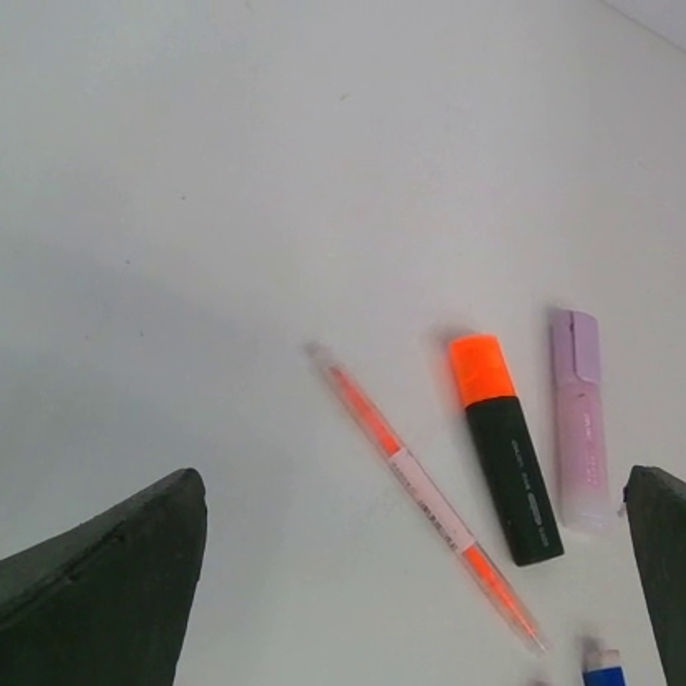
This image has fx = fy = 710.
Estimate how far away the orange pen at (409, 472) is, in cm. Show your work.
Actual span: about 16.0 cm
Opposite edges: (314, 345), (543, 650)
Span in pixels = sqrt((543 - 314)^2 + (650 - 345)^2) = 381 px
Depth = focal length * actual span / span in pixels = 710 * 16.0 / 381 = 29.8 cm
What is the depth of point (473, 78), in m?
0.448
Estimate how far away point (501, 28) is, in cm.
48.7
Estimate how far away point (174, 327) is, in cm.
28.4
